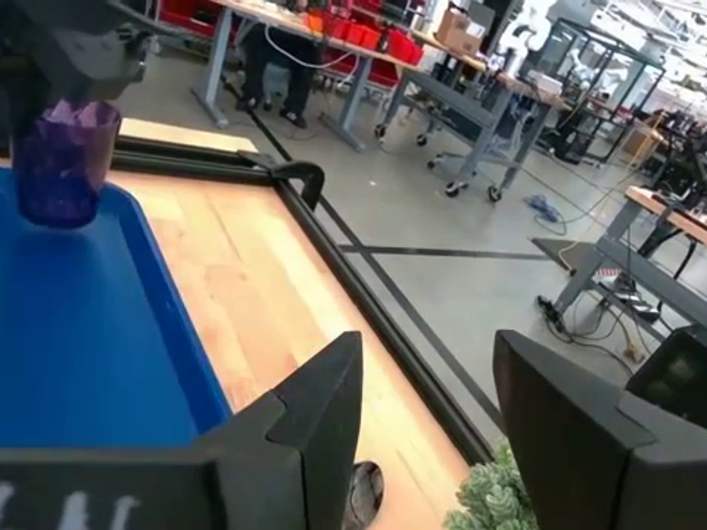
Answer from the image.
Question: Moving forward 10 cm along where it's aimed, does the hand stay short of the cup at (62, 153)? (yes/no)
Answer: yes

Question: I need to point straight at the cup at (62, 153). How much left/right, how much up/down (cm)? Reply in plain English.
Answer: Correction is 28.8 cm to the left and 0.4 cm up.

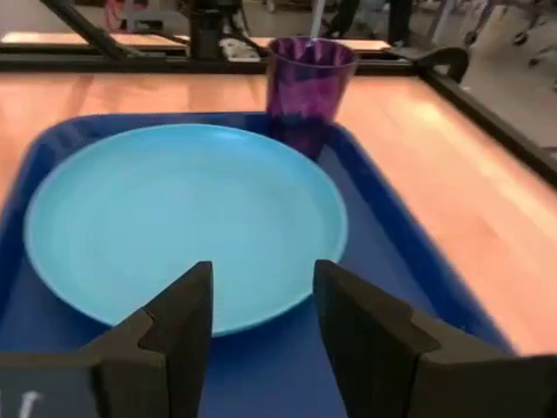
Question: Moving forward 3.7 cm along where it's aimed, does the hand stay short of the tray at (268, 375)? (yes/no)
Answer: yes

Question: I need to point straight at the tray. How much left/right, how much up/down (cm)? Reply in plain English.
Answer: Correction is 1.7 cm to the right and 12.4 cm down.

